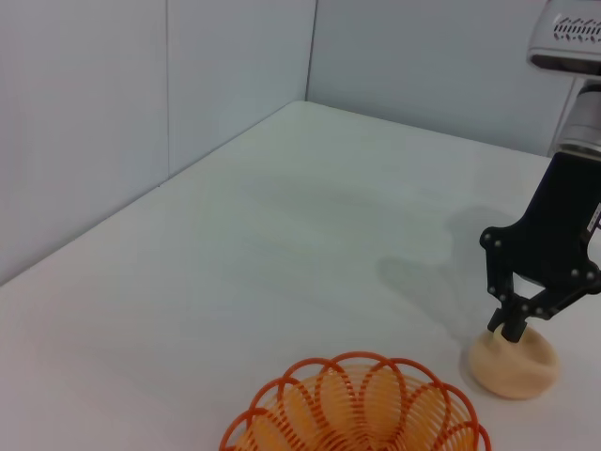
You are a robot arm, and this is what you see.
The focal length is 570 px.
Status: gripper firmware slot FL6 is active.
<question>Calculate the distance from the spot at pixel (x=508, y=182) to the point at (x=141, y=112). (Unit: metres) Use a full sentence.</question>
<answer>A string stretched from the spot at pixel (x=508, y=182) to the point at (x=141, y=112) would measure 0.478 m.</answer>
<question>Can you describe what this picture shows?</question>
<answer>A black and white robot gripper reaches down to a small round tan object on a white surface, near an orange woven basket.</answer>
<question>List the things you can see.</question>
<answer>Robot gripper, basket, round tan object, white surface, pale walls</answer>
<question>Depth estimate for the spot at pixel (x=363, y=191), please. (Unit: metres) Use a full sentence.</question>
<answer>The distance from the camera to the spot at pixel (x=363, y=191) is 0.687 m.</answer>
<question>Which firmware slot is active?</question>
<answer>FL6</answer>
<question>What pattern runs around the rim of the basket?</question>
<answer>Looped, petal-like scallops</answer>
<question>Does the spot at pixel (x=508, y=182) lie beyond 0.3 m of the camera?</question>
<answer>yes</answer>
